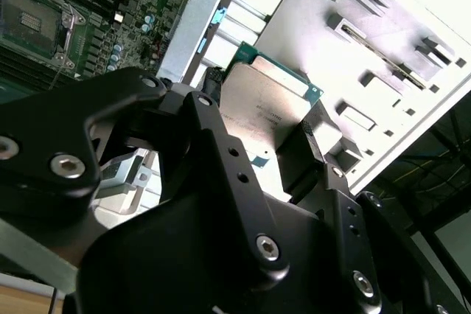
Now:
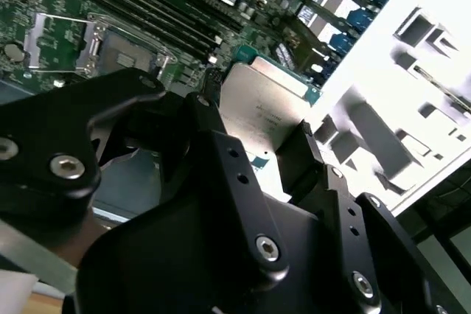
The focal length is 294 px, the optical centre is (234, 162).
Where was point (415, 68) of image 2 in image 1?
[343, 27]
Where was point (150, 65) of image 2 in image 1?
[57, 25]
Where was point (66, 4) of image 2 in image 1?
out of view
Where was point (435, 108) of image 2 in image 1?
[374, 76]
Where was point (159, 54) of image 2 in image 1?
[65, 14]
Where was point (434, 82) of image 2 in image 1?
[368, 46]
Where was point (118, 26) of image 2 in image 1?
out of view
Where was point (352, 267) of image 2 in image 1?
on the gripper
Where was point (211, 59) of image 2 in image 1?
[116, 17]
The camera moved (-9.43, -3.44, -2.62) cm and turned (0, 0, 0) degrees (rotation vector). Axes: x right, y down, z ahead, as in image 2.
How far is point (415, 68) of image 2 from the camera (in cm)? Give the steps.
In image 1: (343, 27)
Lens distortion: small
With the camera's turn undone = (343, 27) rotated by (0, 0, 0) degrees = (343, 27)
Parallax in x = 343 - 415 = -72 px
Pixels from centre = 343 - 234 = 109 px
Depth = (focal length · move right - pixels from centre · move ahead) / parallax = (294 · (-9.43) - 109 · (-2.62)) / (-72) = (-2772.42 - (-285.58)) / (-72) = -2486.84 / (-72) = 34.5 cm
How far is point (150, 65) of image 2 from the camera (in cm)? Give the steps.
In image 1: (57, 25)
Lens distortion: small
With the camera's turn undone = (57, 25) rotated by (0, 0, 0) degrees = (57, 25)
Parallax in x = 57 - 150 = -93 px
Pixels from centre = 57 - 234 = -177 px
Depth = (focal length · move right - pixels from centre · move ahead) / parallax = (294 · (-9.43) - (-177) · (-2.62)) / (-93) = (-2772.42 - 463.74) / (-93) = -3236.16 / (-93) = 34.8 cm
